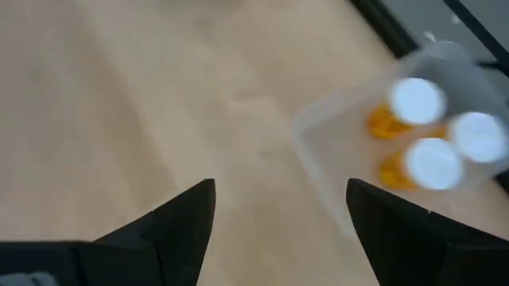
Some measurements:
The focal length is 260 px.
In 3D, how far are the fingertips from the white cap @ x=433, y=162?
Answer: 0.174 metres
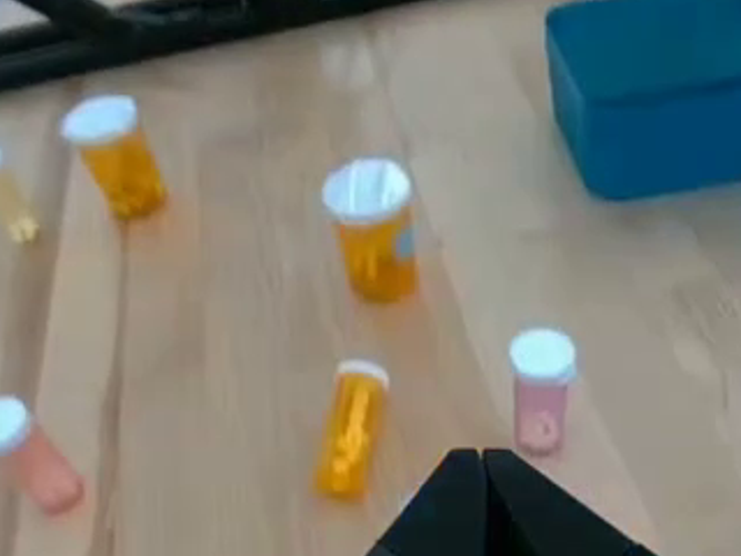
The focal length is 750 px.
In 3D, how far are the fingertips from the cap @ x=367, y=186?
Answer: 0.289 metres
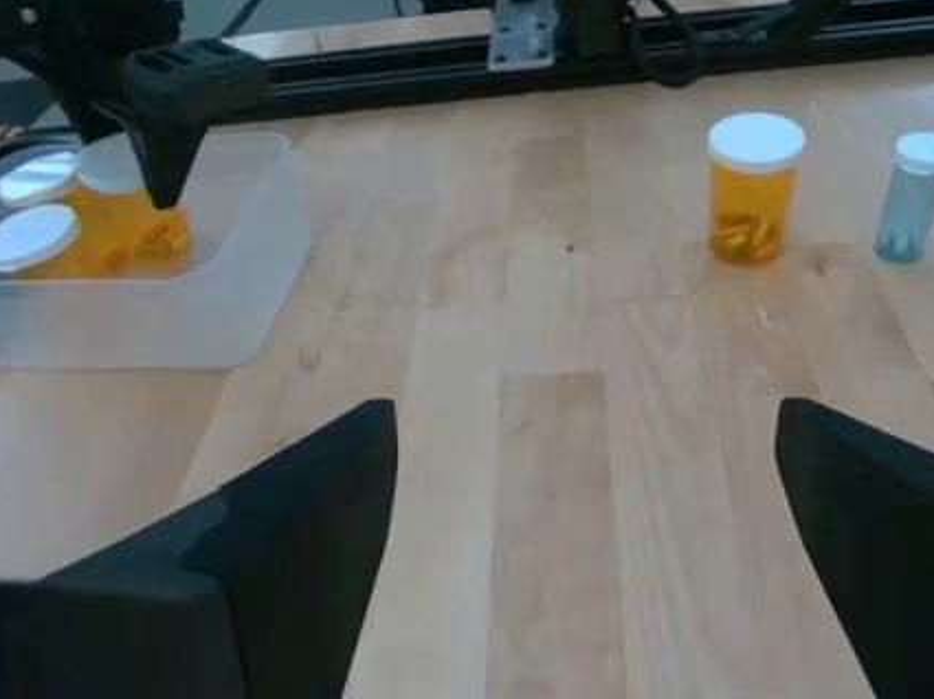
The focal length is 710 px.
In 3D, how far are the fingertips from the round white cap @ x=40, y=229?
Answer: 0.351 metres
